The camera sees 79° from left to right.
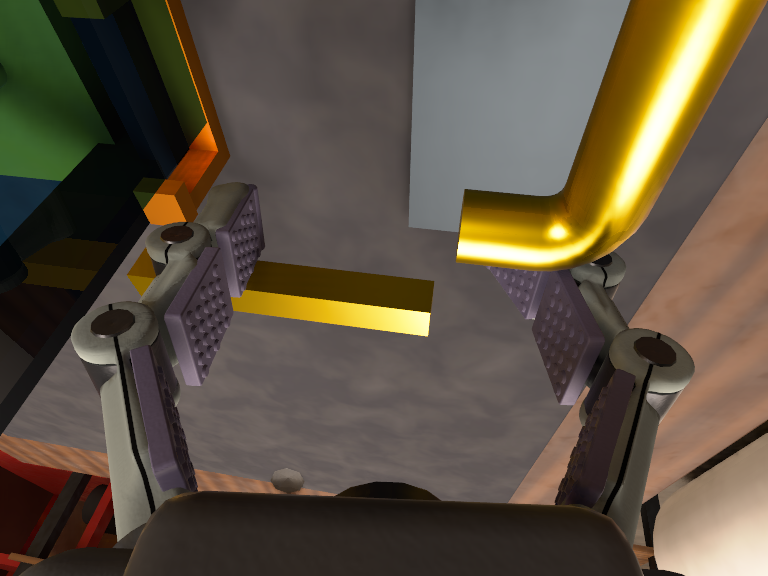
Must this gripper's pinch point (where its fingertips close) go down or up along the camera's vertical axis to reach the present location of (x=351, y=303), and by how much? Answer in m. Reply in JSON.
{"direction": "down", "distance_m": 0.018}

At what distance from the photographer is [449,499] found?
682mm

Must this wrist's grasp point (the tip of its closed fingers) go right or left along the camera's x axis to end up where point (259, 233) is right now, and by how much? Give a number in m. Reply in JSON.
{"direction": "left", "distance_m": 0.039}

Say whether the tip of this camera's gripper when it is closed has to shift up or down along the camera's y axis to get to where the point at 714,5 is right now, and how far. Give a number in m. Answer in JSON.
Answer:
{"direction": "up", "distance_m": 0.025}

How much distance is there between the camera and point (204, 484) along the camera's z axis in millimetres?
942

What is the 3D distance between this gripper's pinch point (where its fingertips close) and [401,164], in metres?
0.118

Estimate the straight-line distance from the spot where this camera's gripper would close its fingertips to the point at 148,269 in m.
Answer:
0.074

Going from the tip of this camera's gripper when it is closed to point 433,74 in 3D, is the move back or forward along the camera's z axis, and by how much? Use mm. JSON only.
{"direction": "forward", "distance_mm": 57}

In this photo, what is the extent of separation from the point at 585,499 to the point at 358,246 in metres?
0.240

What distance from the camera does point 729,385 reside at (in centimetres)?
37.9

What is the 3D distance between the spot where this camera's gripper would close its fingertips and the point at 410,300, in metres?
0.019

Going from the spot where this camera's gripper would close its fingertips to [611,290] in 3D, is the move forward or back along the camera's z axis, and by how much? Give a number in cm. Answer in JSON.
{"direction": "back", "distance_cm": 2.4}

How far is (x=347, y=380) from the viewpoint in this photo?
0.446 m

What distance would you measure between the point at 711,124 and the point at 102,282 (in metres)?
0.278

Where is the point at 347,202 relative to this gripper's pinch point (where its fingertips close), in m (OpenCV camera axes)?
(-0.021, -0.036, 0.133)

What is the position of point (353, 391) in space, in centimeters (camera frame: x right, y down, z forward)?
(-3.0, 10.2, 46.2)

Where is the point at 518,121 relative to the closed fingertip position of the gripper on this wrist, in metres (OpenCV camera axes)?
(0.059, -0.060, 0.066)

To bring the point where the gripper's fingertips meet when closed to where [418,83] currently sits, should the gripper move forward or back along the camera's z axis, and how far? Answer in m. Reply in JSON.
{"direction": "forward", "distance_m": 0.061}

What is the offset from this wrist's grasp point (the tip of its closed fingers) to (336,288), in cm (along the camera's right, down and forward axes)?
(-1.4, 1.4, 0.1)

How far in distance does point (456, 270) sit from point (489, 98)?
12.3 cm
